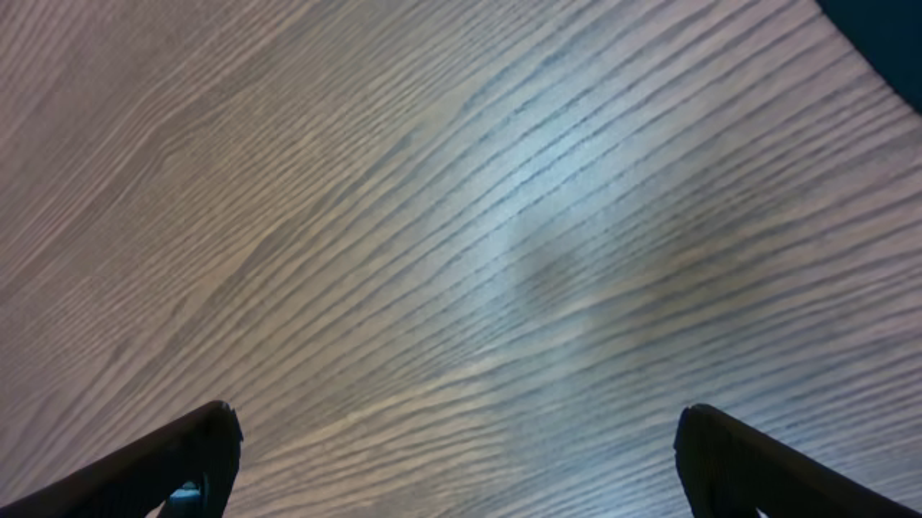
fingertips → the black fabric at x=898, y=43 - 8.8 inches.
